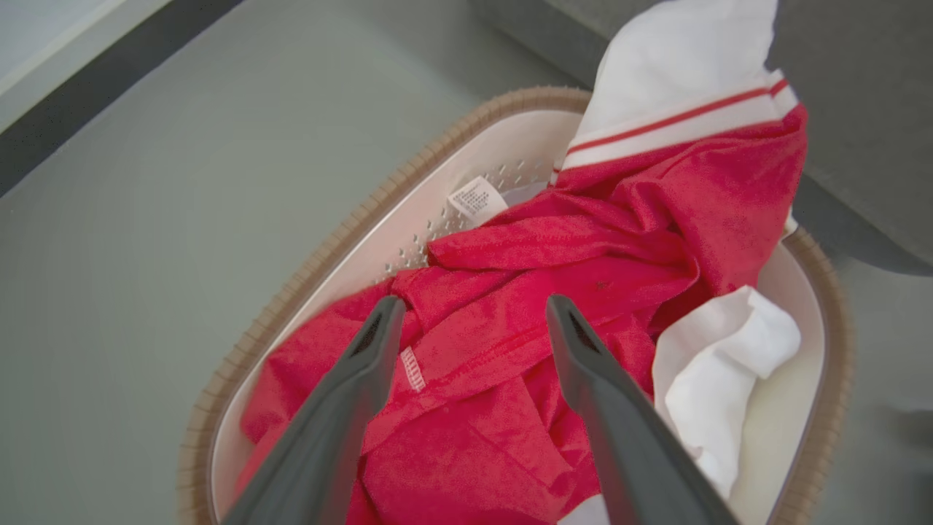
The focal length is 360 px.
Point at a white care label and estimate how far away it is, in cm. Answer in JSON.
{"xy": [476, 198], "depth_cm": 24.4}
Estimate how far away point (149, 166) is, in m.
0.37
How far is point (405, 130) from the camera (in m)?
0.39
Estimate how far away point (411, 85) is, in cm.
40.8
